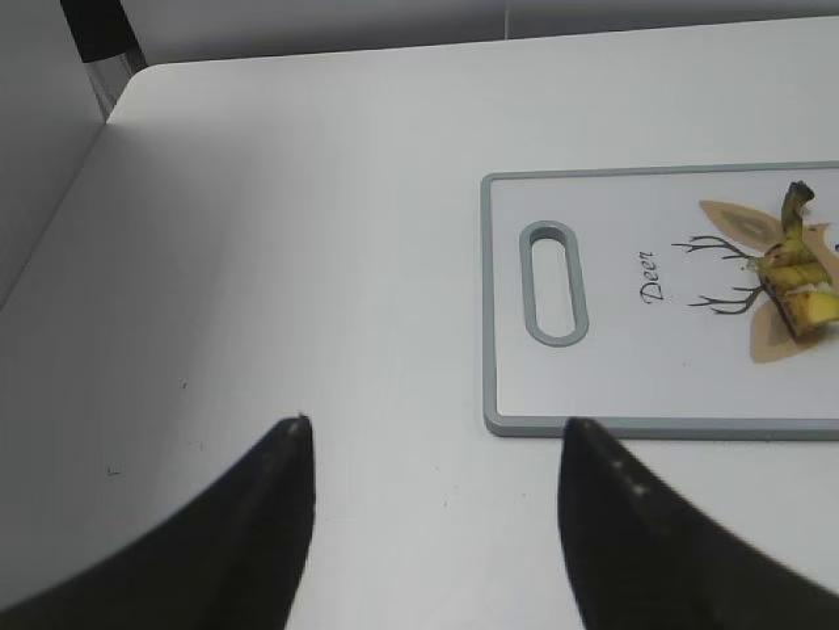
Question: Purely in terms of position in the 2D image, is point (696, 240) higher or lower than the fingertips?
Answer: higher

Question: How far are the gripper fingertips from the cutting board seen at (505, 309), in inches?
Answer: 12.4

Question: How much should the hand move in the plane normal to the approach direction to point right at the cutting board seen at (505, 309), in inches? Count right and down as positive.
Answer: [2.0, 3.4]

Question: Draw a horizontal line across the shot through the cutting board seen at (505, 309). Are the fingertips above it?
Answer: no

